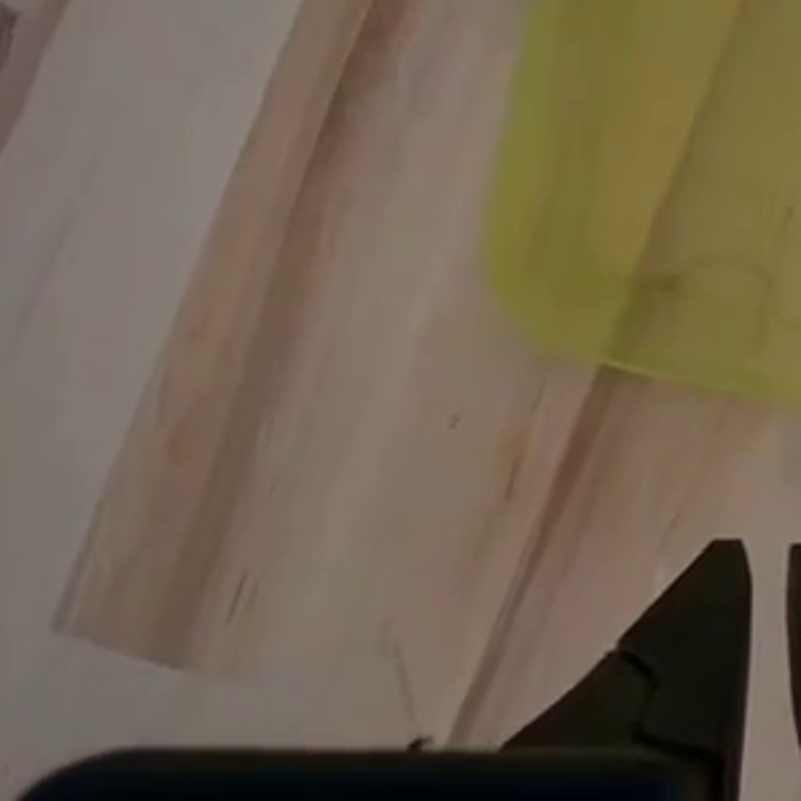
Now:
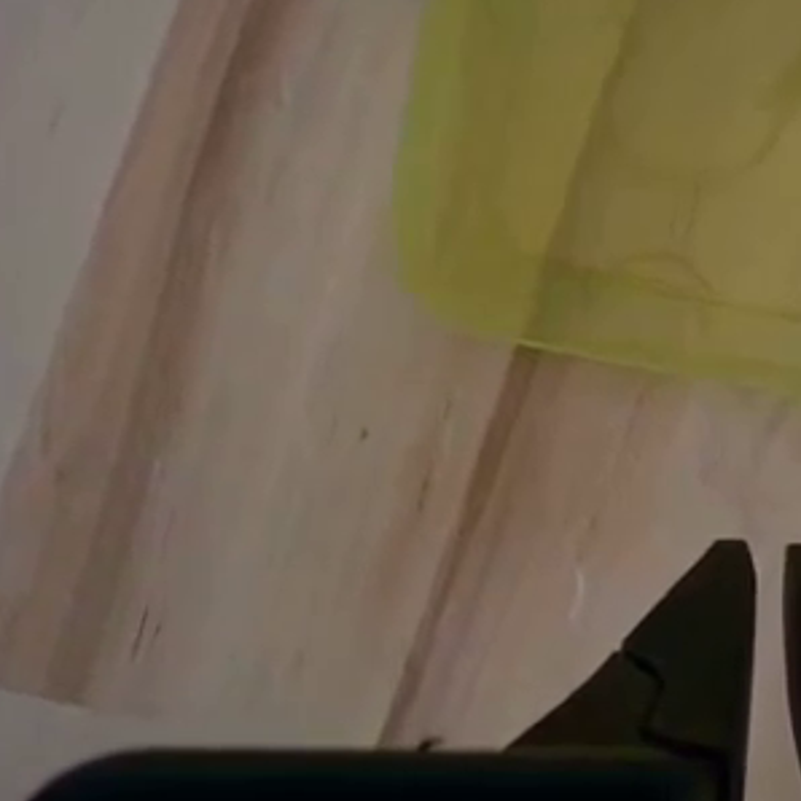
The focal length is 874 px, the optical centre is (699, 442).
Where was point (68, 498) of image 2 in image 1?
[177, 474]
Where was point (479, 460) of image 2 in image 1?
[559, 462]
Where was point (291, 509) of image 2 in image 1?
[380, 498]
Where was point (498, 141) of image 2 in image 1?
[596, 155]
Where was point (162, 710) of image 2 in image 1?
[248, 682]
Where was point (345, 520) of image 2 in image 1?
[429, 511]
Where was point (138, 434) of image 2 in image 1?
[244, 417]
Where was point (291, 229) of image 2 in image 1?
[397, 232]
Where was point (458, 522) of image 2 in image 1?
[535, 521]
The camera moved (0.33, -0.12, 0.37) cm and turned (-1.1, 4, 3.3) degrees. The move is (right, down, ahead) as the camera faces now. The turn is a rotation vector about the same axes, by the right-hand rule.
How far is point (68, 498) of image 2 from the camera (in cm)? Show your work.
Match in image 1: (177, 474)
Lens distortion: too large to triangulate
Depth: about 18.5 cm
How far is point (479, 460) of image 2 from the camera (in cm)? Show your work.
Match in image 1: (559, 462)
Lens distortion: small
Without the rotation = (559, 462) rotated by (1.1, -4, -3.3) degrees = (497, 455)
Parallax in x = 497 - 479 = 18 px
Pixels from centre = 497 - 699 = -202 px
Depth = (focal length * move right - pixels from centre * move ahead) / parallax = (874 * 0.33 - (-202) * 0.37) / 18 = (288.42 - (-74.74)) / 18 = 363.16 / 18 = 20.2 cm
